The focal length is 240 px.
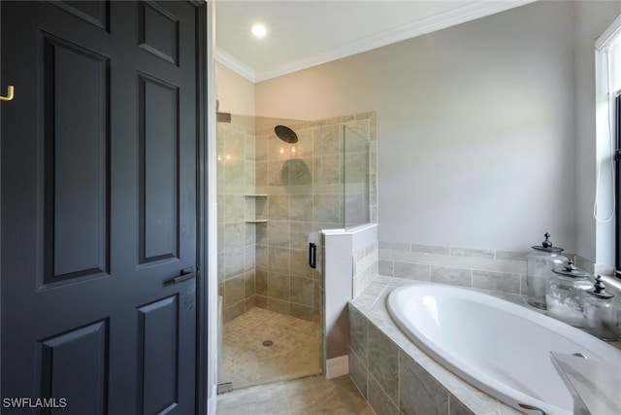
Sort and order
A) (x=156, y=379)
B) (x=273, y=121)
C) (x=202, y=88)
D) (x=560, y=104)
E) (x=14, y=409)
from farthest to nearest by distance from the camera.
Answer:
(x=273, y=121)
(x=560, y=104)
(x=202, y=88)
(x=156, y=379)
(x=14, y=409)

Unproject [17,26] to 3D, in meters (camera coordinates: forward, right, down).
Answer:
(0.75, -0.93, -0.57)

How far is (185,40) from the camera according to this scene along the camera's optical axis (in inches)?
48.9

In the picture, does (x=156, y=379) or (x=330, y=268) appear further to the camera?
(x=330, y=268)

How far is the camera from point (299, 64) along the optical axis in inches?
103

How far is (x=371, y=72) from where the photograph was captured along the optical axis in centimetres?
231

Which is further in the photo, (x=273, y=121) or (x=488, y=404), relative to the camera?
(x=273, y=121)

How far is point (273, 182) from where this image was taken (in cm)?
267

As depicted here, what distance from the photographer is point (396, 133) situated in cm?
221

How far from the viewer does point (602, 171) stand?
149 cm

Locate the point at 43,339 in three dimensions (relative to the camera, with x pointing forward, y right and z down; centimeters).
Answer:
(79, -90, 44)

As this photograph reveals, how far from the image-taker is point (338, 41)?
7.57 feet

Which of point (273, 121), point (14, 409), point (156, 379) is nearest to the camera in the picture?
point (14, 409)

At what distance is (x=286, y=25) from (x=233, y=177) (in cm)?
148

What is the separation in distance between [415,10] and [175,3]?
5.90ft

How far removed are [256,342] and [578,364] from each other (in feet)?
6.95

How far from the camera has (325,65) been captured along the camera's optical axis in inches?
99.1

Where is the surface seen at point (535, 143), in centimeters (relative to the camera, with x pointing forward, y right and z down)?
(177, 169, -48)

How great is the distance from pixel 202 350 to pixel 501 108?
106 inches

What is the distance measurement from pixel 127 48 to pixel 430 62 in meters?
2.21

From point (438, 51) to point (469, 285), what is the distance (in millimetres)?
2019

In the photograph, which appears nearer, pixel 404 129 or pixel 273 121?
pixel 404 129

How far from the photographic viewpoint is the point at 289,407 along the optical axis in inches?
57.6
